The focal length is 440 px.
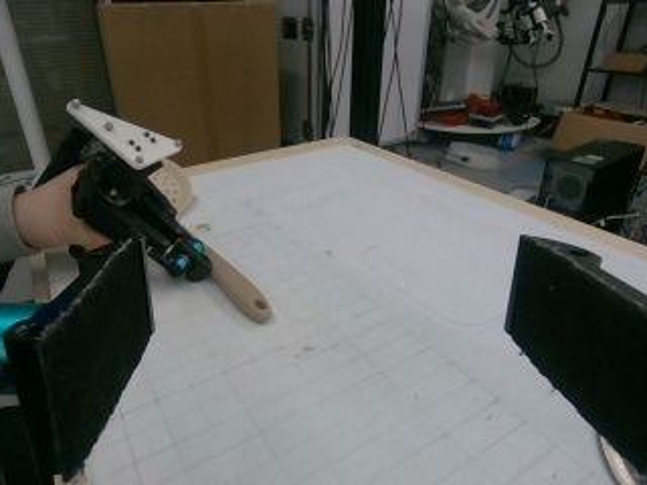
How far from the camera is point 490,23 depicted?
2850 millimetres

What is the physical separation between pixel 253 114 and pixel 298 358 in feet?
6.732

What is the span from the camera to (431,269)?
43.1 centimetres

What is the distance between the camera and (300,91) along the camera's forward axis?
245.4cm

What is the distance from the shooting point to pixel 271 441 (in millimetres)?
260

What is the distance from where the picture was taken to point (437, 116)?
9.890ft

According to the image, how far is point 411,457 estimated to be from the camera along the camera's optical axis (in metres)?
0.255

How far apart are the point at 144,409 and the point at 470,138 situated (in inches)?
119.24

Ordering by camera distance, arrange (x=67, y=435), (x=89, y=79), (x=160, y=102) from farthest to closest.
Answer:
(x=89, y=79)
(x=160, y=102)
(x=67, y=435)

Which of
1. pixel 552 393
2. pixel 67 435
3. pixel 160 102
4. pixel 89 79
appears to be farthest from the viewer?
pixel 89 79

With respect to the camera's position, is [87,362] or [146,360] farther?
[146,360]

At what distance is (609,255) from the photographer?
457mm

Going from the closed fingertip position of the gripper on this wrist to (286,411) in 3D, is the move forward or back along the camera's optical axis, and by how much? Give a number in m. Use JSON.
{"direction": "forward", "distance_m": 0.167}

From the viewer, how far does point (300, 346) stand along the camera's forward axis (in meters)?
0.332

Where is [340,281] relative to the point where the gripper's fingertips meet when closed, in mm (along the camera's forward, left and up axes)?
(297, -16, -30)

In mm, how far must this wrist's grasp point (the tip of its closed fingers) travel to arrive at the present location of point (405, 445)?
193

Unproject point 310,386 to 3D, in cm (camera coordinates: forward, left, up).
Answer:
(29.8, 1.0, -9.8)

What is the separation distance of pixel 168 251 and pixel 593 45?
11.257 ft

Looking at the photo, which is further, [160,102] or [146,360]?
[160,102]

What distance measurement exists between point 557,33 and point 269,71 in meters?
2.187

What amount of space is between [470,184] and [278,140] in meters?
1.823

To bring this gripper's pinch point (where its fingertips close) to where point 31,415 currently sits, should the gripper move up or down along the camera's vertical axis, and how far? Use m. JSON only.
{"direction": "down", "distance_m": 0.017}

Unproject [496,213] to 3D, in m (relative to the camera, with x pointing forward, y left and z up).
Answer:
(0.544, -0.204, 0.035)

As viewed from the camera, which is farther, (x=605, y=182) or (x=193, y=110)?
(x=193, y=110)

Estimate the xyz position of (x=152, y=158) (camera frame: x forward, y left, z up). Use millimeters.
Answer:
(344, 138, 68)

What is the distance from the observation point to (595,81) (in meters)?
3.133

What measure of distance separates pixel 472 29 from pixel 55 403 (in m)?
3.268
